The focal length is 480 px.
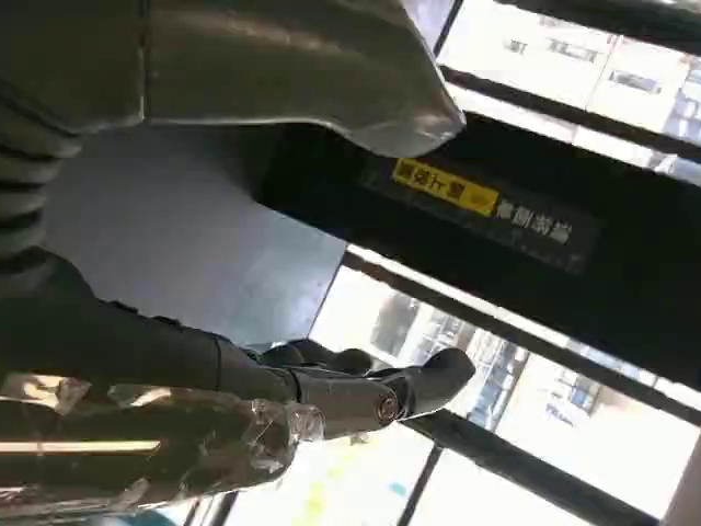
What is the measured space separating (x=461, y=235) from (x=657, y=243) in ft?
0.488

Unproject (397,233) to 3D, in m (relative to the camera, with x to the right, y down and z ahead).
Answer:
(0.041, -0.026, 0.423)

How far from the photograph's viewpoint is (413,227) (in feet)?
1.376

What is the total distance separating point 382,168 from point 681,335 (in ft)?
0.896

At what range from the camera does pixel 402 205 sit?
424mm

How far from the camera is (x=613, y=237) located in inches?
14.60

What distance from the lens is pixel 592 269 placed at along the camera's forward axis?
0.374 meters

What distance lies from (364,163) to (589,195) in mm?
192

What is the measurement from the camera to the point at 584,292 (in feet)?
1.230

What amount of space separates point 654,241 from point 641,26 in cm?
211.8

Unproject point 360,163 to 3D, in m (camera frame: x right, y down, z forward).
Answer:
(0.010, -0.091, 0.437)

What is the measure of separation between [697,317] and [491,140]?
20.8 centimetres

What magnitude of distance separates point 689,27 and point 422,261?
216.9 cm

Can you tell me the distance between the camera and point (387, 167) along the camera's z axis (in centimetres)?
43.1

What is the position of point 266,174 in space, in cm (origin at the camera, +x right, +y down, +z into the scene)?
(-8.1, -8.5, 46.1)

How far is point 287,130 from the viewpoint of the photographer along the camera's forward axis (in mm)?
460

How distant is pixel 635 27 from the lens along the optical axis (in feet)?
6.487

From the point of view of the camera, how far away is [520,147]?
397mm
